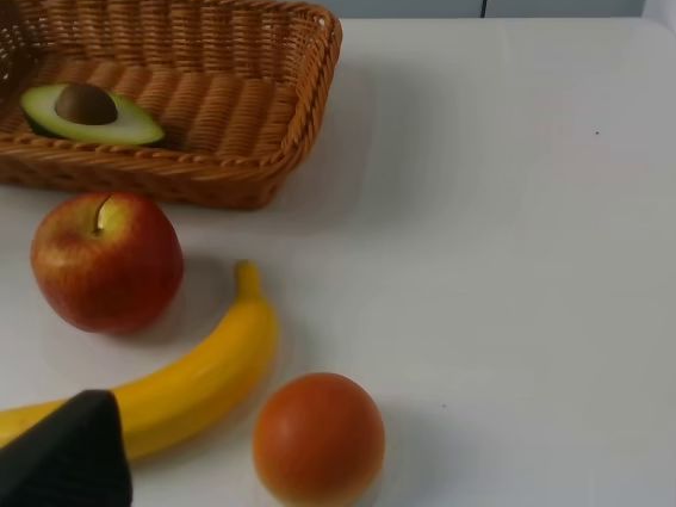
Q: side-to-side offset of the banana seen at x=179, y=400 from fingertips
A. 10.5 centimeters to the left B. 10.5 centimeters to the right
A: A
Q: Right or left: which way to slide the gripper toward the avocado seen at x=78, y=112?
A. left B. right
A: A
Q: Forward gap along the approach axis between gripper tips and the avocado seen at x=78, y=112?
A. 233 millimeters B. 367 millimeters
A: B
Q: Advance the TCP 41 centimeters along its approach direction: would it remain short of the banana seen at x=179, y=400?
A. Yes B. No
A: B
